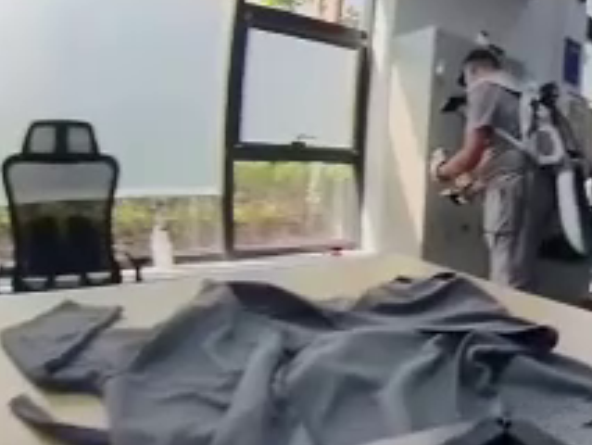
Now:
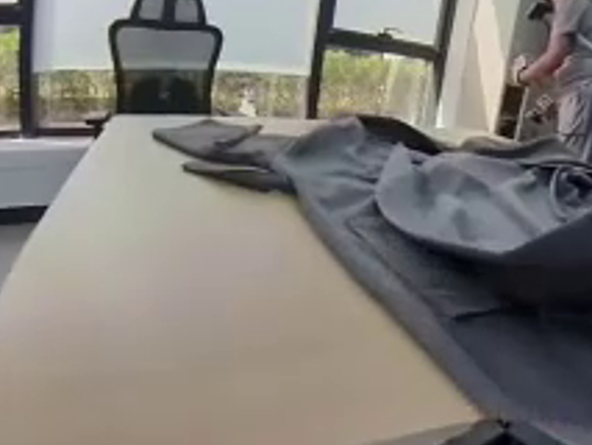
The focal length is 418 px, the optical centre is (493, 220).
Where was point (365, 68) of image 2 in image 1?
[283, 177]
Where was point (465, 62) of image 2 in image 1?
[384, 162]
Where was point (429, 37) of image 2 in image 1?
[344, 140]
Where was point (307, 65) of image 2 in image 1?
[218, 183]
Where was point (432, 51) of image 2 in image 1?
[349, 154]
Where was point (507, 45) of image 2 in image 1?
[423, 142]
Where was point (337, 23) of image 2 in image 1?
[245, 137]
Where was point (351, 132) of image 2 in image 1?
[217, 311]
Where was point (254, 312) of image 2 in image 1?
out of view
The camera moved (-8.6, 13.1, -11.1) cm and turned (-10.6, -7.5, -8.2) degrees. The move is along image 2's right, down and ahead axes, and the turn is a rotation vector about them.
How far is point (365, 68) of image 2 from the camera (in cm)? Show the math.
In image 1: (283, 177)
Lens distortion: too large to triangulate
Depth ~ 272.2 cm
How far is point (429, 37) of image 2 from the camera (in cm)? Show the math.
In image 1: (344, 140)
Lens distortion: too large to triangulate
Depth ~ 290.8 cm
